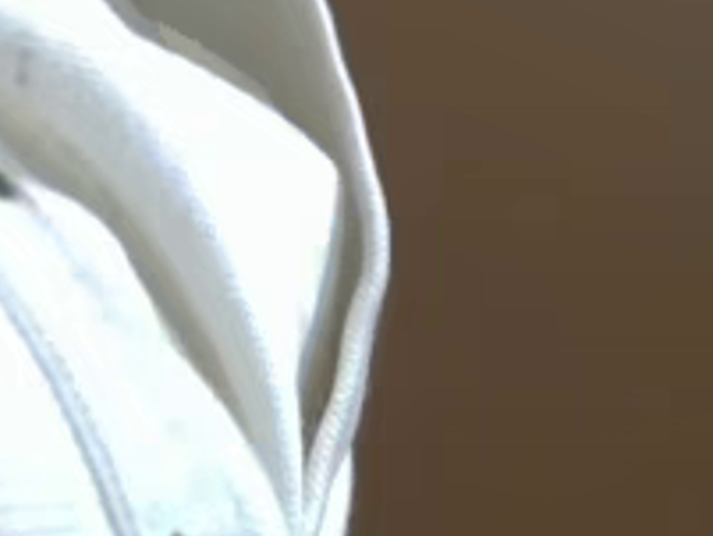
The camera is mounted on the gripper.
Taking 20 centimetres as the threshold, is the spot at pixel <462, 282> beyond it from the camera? yes
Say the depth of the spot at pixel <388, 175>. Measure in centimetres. 31.0 centimetres
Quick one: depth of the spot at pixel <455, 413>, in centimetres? 31.3 centimetres
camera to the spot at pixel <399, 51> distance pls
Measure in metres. 0.309 metres
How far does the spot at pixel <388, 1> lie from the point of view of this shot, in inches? 12.1 inches
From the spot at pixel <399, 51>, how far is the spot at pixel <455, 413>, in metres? 0.097 metres
